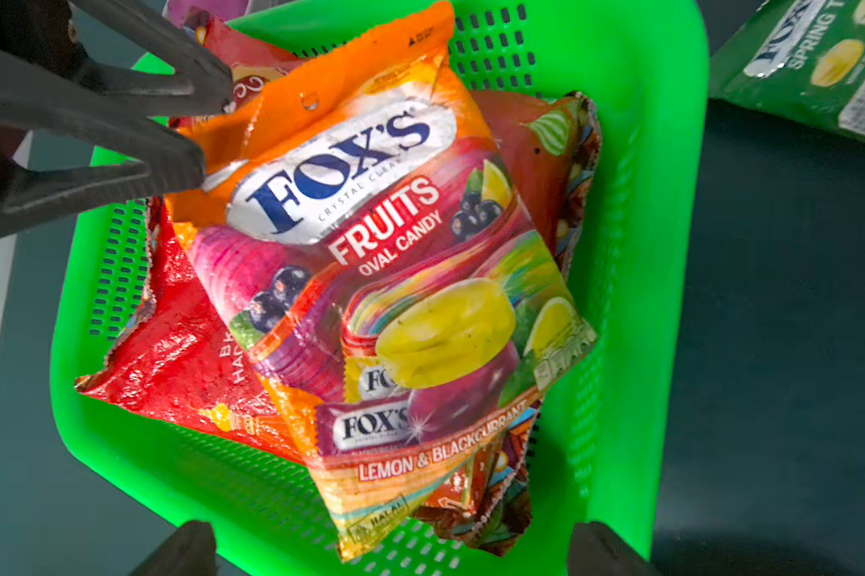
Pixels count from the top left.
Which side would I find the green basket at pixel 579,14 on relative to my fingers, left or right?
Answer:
Going by the photo, right.
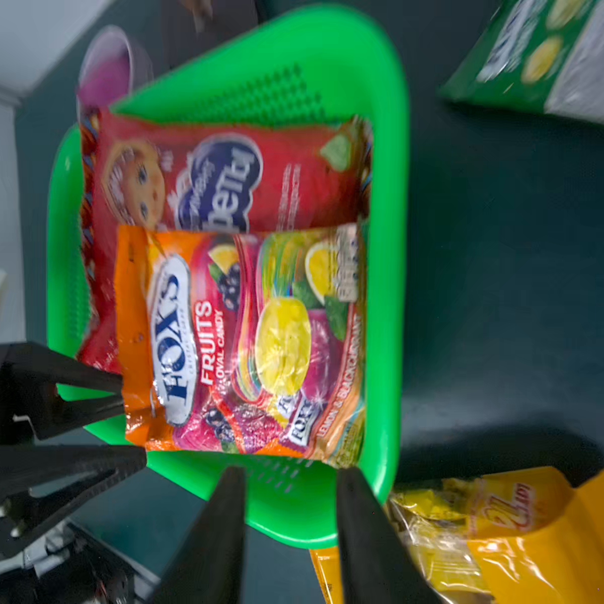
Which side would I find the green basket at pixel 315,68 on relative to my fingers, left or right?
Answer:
Going by the photo, right.
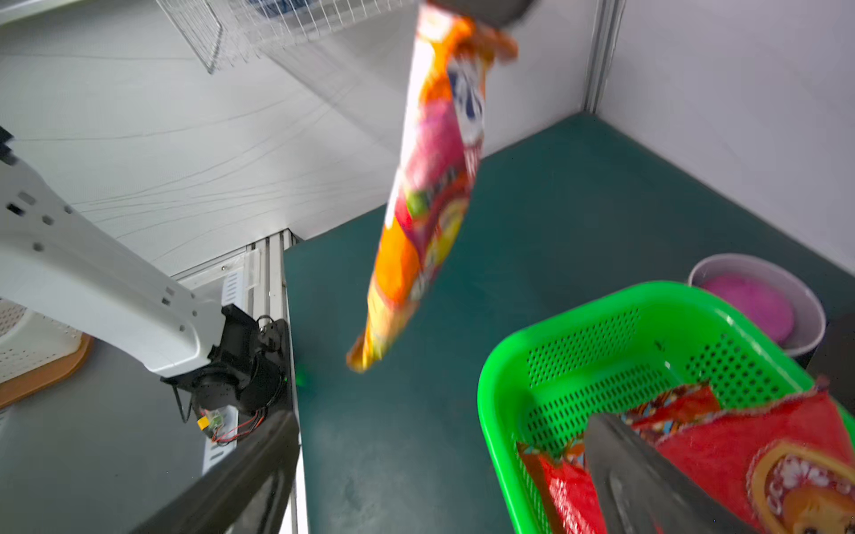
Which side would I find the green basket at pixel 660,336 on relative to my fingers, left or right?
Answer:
Going by the photo, right.
